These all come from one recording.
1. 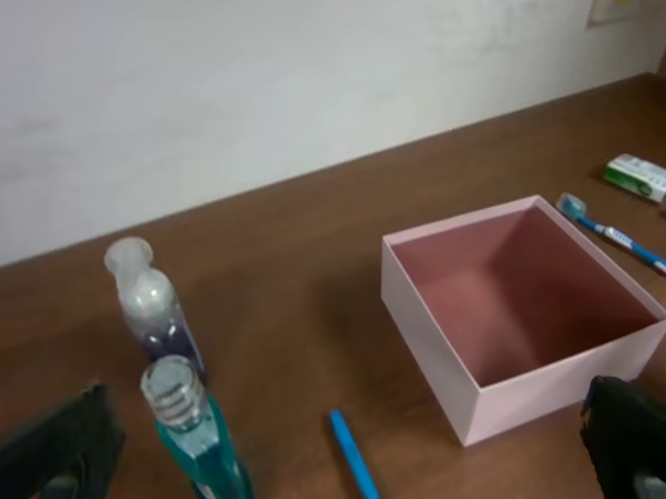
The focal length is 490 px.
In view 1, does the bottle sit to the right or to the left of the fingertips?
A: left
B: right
A
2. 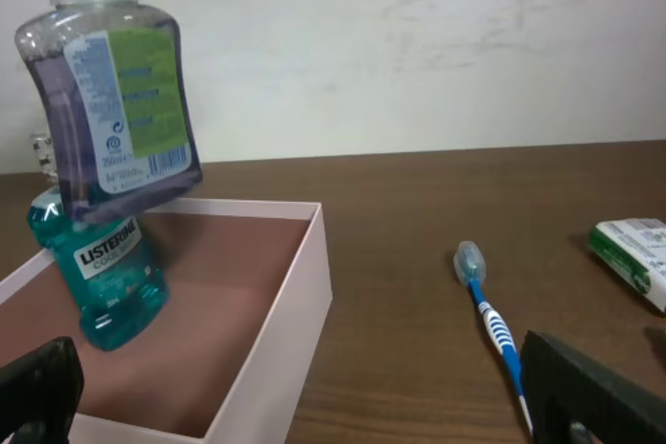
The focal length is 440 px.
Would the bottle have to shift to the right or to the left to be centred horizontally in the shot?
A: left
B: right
B
